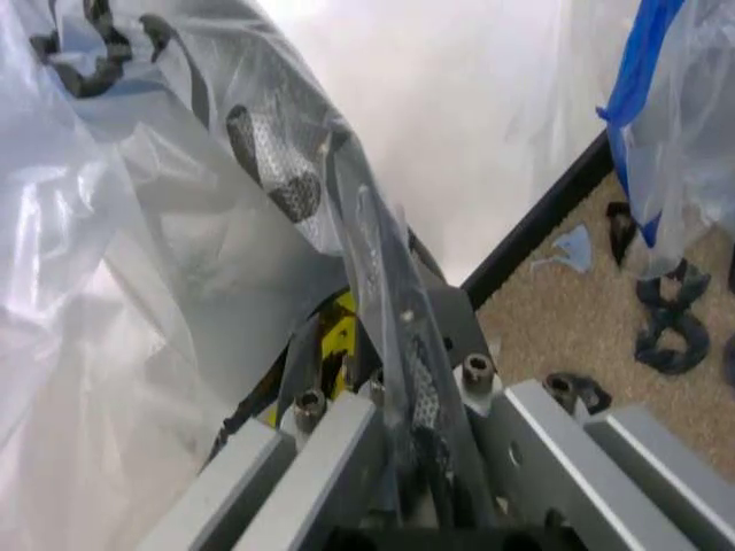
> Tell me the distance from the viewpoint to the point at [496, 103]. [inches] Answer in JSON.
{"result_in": 15.7}
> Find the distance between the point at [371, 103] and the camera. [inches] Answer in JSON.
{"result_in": 14.4}
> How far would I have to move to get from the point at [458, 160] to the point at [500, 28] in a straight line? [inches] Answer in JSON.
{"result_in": 4.1}
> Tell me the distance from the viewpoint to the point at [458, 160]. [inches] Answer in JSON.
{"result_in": 16.6}
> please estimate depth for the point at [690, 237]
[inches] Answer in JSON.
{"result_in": 15.2}
